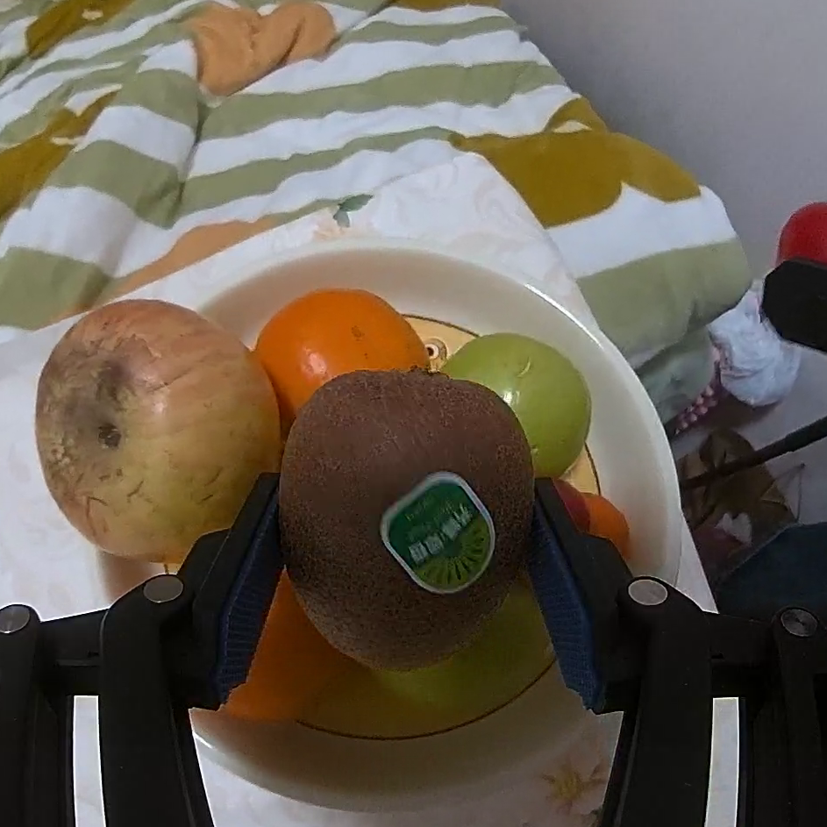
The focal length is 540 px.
To wedge a folded napkin into the gap between the blotchy apple and the brown kiwi, which side of the blotchy apple should it go against, from the camera's view: left or right?
right
In a 1x2 grid whose cells are indexed by increasing x, which cell contains the blotchy apple, column 0 or column 1?
column 0
In photo terms, if a rope tied to the cream bowl at (x=619, y=415) is pulled leftwards, does the cream bowl at (x=619, y=415) move toward the centre or away from the centre?
toward the centre
